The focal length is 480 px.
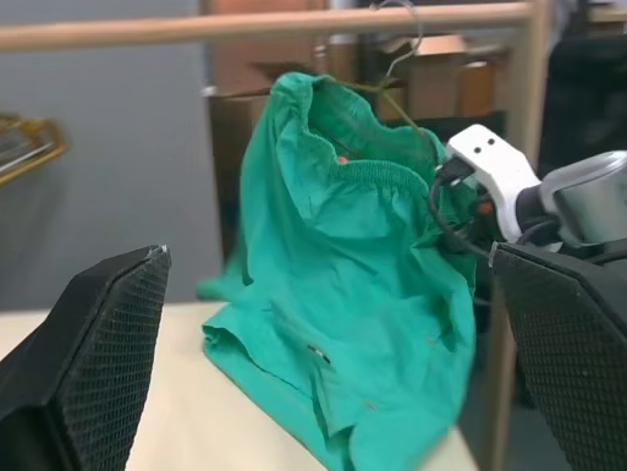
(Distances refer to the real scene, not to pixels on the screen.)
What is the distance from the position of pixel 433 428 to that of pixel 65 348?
0.356 metres

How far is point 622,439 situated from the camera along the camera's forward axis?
6.9cm

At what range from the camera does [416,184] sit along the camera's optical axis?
507 millimetres

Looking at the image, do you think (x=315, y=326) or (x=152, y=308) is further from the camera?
(x=315, y=326)

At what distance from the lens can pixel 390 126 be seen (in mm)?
562

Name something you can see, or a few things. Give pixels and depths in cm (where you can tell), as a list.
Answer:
- teal shorts (351, 277): 53.1 cm
- wooden rail (204, 28)

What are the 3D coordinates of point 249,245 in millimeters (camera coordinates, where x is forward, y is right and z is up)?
(536, -71, -11)

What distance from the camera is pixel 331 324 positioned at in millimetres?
490

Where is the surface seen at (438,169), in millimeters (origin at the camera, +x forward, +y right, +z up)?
(402, 103, 55)

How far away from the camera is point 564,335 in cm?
8.1

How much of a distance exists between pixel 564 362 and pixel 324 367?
1.180 feet

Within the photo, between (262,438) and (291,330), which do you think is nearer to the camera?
(262,438)

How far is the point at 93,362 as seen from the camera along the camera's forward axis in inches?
2.60

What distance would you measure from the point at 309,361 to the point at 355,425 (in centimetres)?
8.1

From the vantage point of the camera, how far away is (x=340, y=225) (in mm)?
531

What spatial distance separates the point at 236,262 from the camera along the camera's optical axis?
0.565 metres

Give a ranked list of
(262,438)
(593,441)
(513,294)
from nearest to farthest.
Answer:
(593,441), (513,294), (262,438)

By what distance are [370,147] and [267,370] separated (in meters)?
0.267
